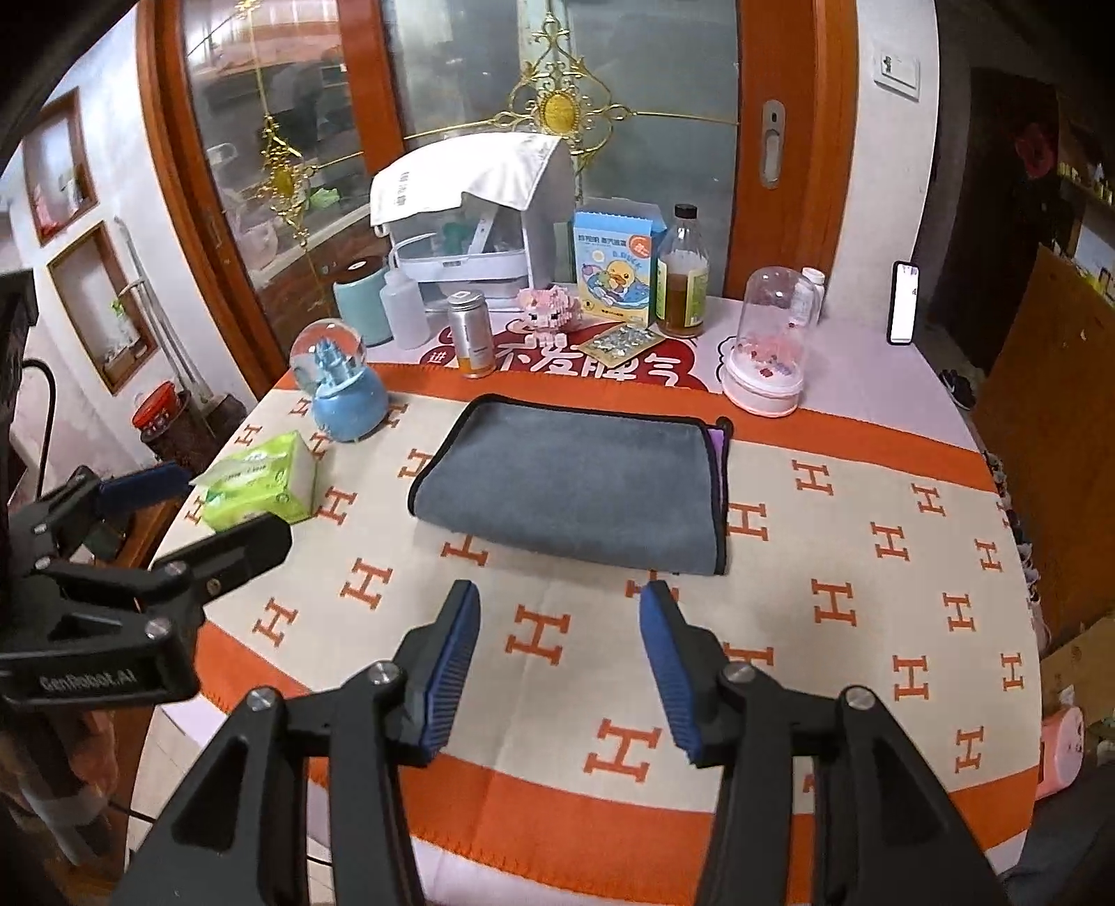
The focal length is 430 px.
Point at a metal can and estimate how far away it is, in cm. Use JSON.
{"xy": [470, 322], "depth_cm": 50.1}
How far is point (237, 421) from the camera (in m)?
1.336
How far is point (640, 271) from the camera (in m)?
0.553
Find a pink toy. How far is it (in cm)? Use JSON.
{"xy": [551, 313], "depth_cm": 56.1}
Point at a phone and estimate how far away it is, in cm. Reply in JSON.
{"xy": [904, 322], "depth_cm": 55.6}
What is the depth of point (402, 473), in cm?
45.9
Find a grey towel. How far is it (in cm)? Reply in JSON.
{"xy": [610, 488], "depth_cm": 40.9}
